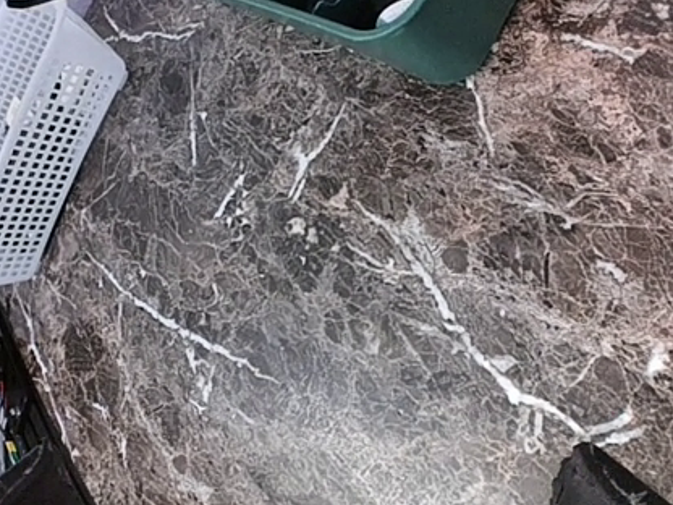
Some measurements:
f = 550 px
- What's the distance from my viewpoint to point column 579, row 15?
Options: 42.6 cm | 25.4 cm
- 25.4 cm
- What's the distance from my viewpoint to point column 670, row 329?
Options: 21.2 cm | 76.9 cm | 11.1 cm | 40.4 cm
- 21.2 cm
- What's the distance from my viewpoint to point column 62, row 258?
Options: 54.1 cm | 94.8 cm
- 54.1 cm
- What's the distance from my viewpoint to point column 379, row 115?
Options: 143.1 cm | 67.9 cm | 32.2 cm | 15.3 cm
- 32.2 cm
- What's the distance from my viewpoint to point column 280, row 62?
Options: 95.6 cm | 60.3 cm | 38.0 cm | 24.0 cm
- 38.0 cm
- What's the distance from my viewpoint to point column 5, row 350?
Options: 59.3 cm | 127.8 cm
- 59.3 cm
